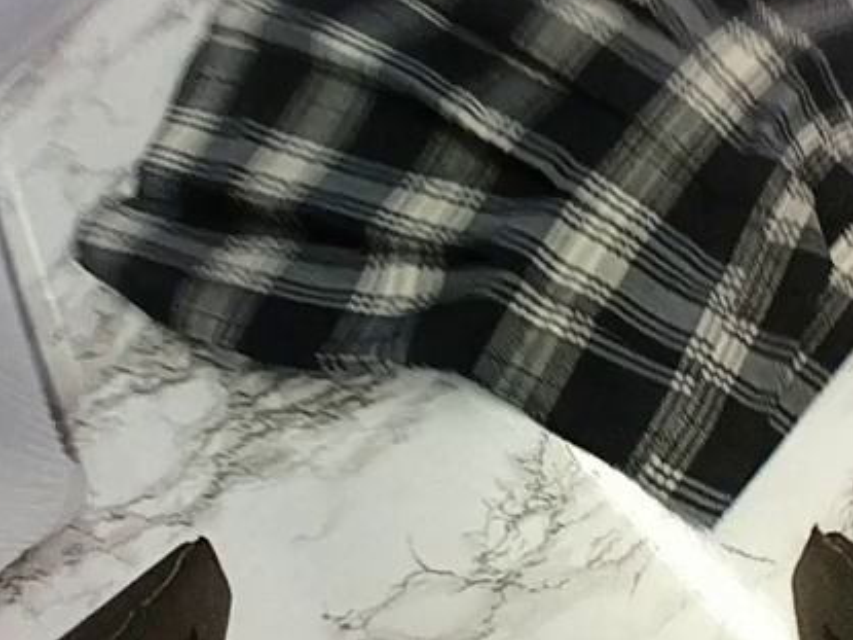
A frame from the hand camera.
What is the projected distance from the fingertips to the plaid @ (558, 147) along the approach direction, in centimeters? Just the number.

27.0

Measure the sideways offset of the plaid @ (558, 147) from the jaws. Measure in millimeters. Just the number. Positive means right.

+25

